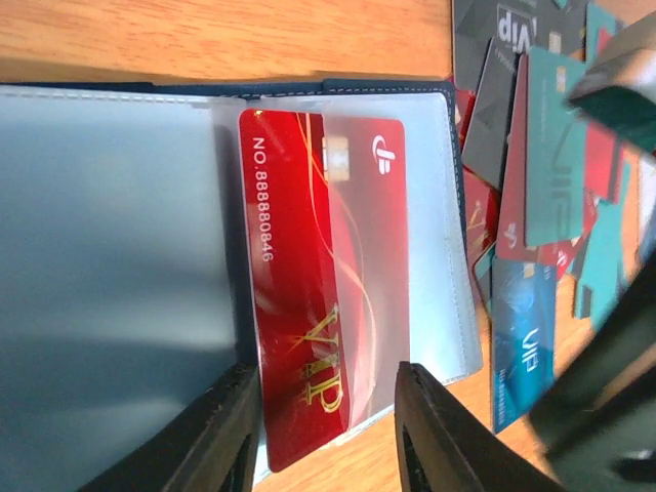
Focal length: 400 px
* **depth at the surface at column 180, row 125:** 9 cm
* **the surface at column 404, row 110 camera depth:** 13 cm
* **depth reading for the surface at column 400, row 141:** 12 cm
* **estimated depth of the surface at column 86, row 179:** 8 cm
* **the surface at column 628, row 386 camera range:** 10 cm
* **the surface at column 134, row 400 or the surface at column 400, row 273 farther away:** the surface at column 400, row 273
